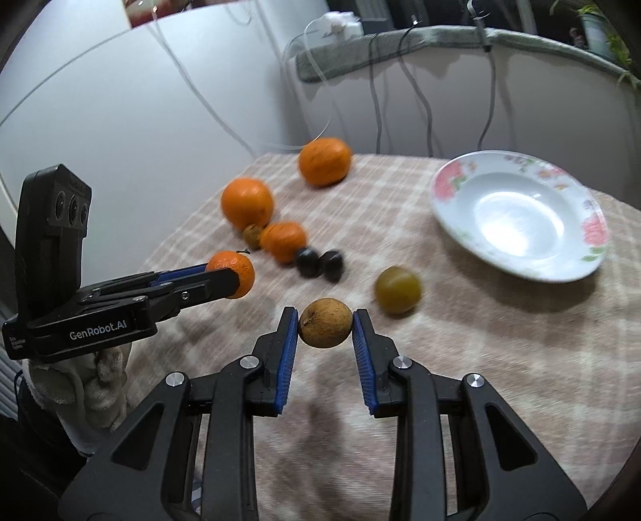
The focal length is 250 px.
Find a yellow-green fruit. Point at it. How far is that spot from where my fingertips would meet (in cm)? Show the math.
Where the fingertips would meet: pixel (324, 321), depth ~ 12.9 cm
Yellow-green fruit: pixel (397, 288), depth ~ 15.0 cm
Ahead = object depth - fingertip depth = 15.0 - 12.9 = 2.1 cm
Right of the fingertips ~ 4.6 cm
Down from the fingertips ~ -1.4 cm
Distance = sqrt(ahead**2 + right**2 + down**2) = sqrt(2.1**2 + 4.6**2 + (-1.4)**2) = 5.2 cm
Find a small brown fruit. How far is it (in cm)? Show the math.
Location: (325, 321)
Edges: (325, 297), (325, 348)
Apparent span = 348 - 297 = 51 px
Actual span ~ 2.4 cm
Depth = focal length * actual span / apparent span = 250 * 2.4 / 51 = 11.8 cm
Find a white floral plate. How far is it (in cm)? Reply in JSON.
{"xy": [517, 210], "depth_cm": 17.8}
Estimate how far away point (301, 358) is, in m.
0.16
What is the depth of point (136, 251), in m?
0.33
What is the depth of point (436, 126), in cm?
40.6
